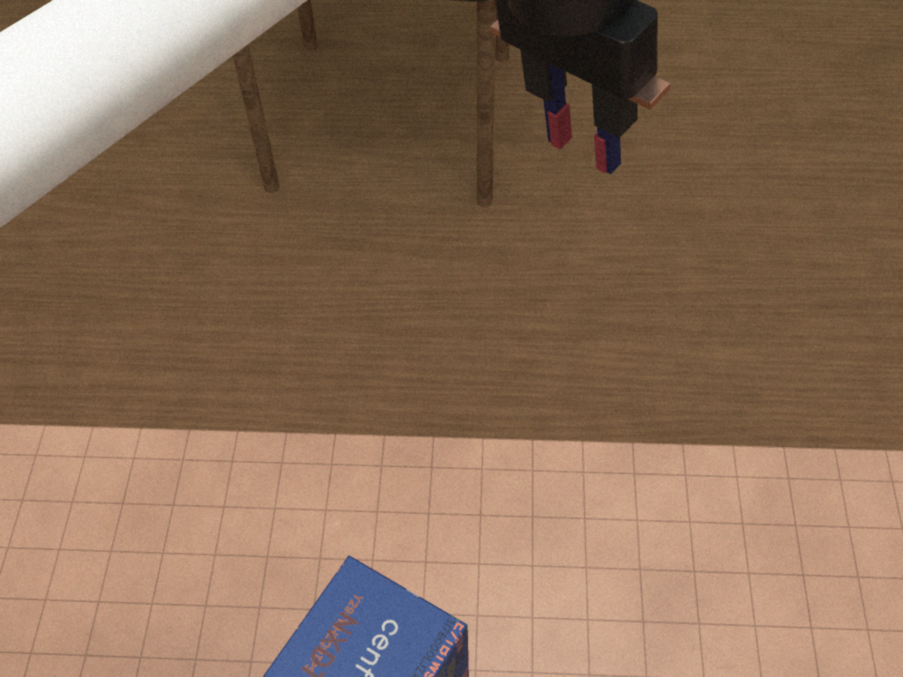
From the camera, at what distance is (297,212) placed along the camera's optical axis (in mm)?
1852

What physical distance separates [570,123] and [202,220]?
124.8cm

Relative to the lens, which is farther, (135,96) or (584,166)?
(584,166)

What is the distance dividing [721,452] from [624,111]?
223 mm

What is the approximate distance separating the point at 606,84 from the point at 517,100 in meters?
1.422

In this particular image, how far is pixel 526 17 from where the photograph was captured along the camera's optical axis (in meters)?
0.584

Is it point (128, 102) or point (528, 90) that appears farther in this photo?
point (528, 90)

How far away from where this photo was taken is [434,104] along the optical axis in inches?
78.80

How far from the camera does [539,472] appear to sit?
66.9 centimetres

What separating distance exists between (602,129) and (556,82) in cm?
4.4

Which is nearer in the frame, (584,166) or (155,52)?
(155,52)

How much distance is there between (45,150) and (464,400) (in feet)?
4.418

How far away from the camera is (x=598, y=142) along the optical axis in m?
0.679

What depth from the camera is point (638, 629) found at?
61.0 cm

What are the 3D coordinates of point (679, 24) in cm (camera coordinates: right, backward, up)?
(45.6, -212.0, 62.8)

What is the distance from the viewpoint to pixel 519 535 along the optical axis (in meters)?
0.645

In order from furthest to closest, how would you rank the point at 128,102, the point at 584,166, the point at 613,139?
the point at 584,166, the point at 613,139, the point at 128,102

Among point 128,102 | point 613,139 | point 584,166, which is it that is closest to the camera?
point 128,102

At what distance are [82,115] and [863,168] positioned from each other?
1808 millimetres

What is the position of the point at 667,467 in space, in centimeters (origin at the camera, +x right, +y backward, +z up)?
(13.6, -66.9, -8.1)

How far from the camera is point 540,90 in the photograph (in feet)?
2.225

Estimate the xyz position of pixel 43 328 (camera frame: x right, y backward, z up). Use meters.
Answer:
(-0.661, -1.720, 0.016)

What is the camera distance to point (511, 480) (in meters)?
0.666
